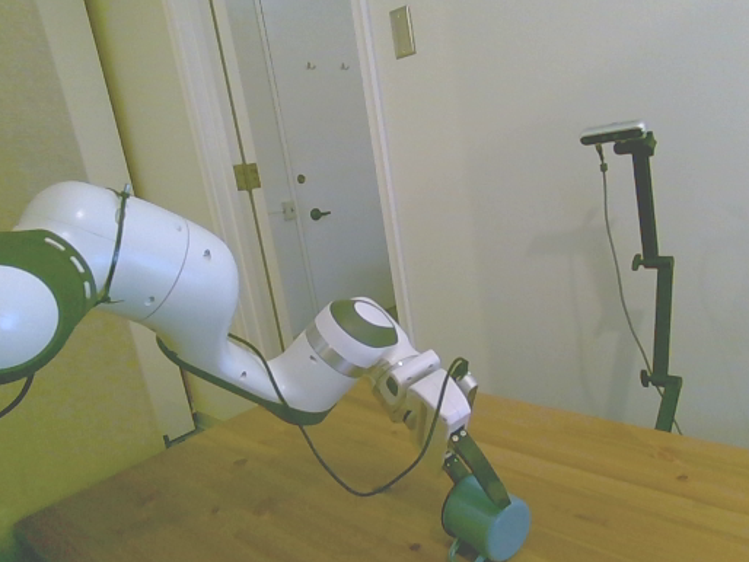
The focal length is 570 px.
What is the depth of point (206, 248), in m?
0.544
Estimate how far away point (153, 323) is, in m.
0.541
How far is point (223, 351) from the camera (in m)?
0.620
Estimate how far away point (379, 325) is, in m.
0.721
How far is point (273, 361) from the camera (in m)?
0.738
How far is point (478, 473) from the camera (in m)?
0.668
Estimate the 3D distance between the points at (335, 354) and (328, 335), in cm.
2.5
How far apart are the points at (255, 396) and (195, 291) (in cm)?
19.7
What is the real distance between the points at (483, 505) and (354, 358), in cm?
25.1
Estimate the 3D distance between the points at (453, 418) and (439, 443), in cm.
7.3
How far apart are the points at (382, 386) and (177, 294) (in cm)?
31.0
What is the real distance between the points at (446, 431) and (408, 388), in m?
0.069
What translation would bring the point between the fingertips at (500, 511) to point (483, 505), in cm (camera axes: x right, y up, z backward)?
-1.8, -0.6, -3.8
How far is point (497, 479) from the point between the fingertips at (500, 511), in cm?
5.3
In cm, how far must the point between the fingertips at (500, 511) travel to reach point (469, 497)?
5.5
